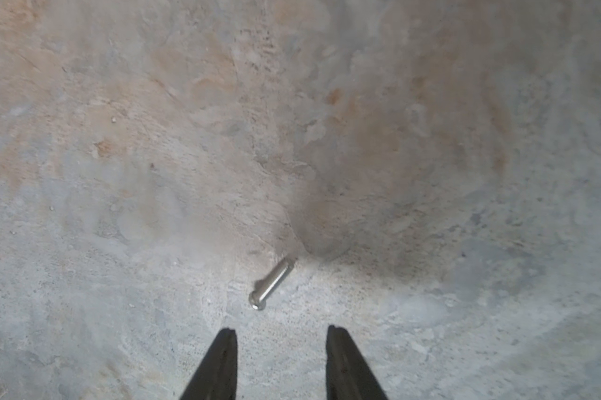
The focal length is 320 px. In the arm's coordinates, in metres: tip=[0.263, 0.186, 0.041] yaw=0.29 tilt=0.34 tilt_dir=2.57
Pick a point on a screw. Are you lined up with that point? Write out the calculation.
Screw: at (265, 287)
Going straight down, the gripper lands at: (301, 283)
Offset right in the image ≈ -0.015 m
Offset up in the image ≈ -0.004 m
Image right, in the arm's axes = (cos(yaw), sin(yaw)) = (cos(0.29), sin(0.29)) = (0.958, 0.286)
Image up, in the arm's axes = (-sin(yaw), cos(yaw)) = (-0.286, 0.958)
Move = offset right × image right + offset up × image up = -0.015 × (0.958, 0.286) + (-0.004) × (-0.286, 0.958) = (-0.013, -0.008) m
Goal = tip + move = (0.263, 0.186) + (-0.013, -0.008) = (0.250, 0.178) m
Distance to move = √((-0.013)² + (-0.008)²) = 0.015 m
Lined up (within 0.02 m)? 0.015 < 0.02, so yes
